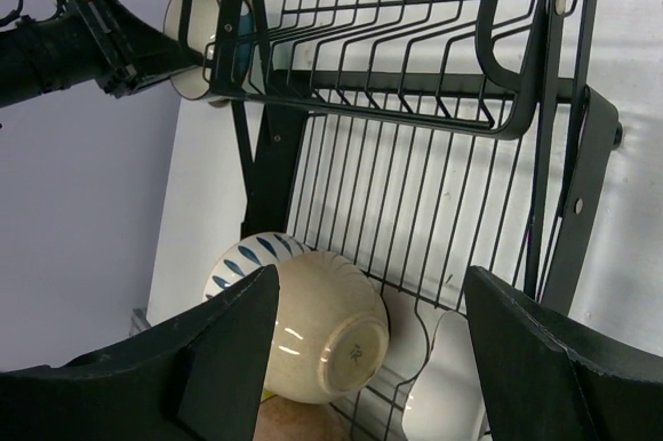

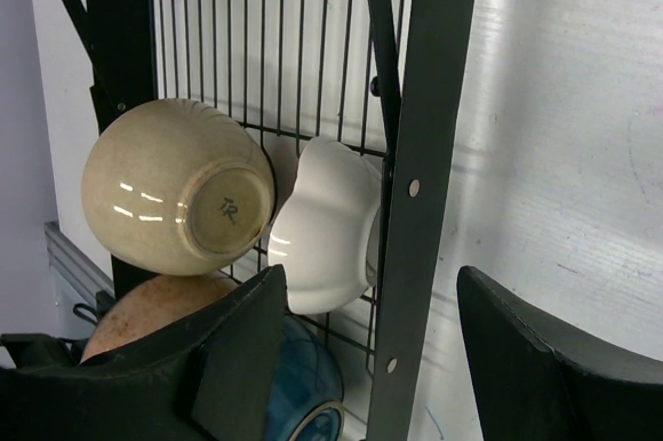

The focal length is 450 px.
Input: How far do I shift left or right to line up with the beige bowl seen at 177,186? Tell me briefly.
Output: Maybe 10.6cm left.
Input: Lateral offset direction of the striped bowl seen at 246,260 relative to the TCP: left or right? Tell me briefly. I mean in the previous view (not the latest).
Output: Hmm, left.
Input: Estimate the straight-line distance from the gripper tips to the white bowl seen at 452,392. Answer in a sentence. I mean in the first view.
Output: The white bowl seen at 452,392 is 14.1cm away.
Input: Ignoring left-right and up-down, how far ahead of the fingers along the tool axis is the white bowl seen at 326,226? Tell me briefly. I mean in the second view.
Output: Around 5.5cm forward.
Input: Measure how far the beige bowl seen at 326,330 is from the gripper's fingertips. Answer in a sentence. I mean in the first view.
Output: It's 15.8cm.
